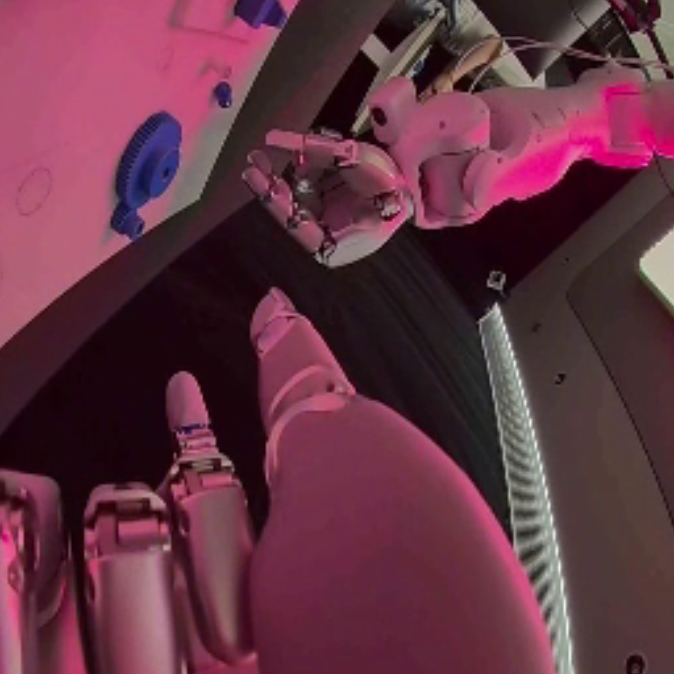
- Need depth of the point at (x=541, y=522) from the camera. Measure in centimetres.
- 151 cm
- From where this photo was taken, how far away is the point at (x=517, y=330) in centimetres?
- 251 cm
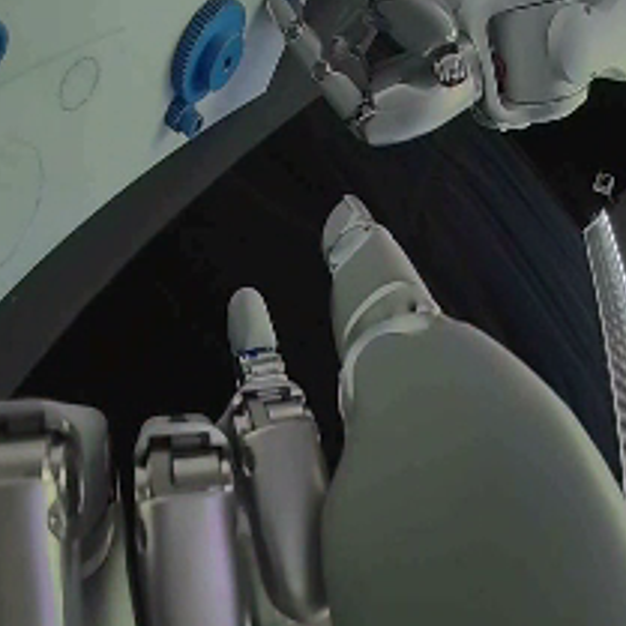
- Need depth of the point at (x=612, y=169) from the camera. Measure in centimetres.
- 217 cm
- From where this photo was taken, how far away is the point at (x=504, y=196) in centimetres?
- 173 cm
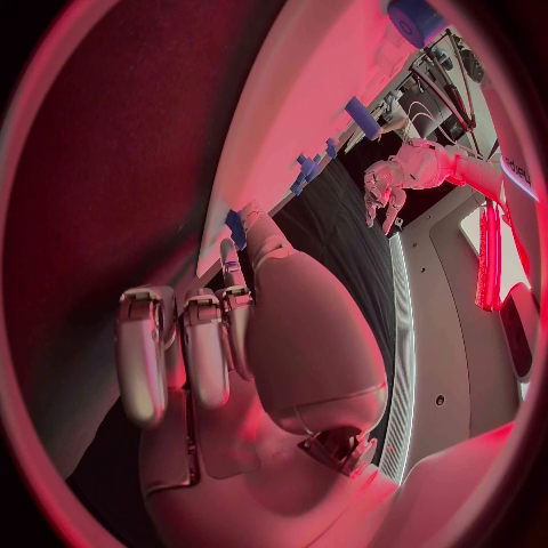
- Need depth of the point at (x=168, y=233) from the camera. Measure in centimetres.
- 8 cm
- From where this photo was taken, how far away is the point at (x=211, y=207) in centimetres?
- 9 cm
